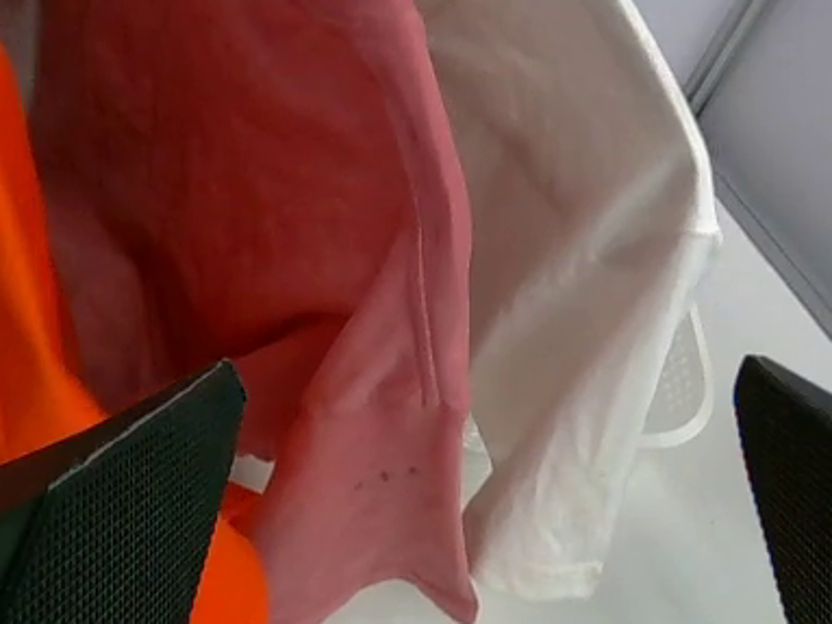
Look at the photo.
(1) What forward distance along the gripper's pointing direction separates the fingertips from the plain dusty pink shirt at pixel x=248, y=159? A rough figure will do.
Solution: approximately 20 cm
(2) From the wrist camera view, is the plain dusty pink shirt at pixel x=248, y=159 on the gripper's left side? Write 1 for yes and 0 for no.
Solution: 1
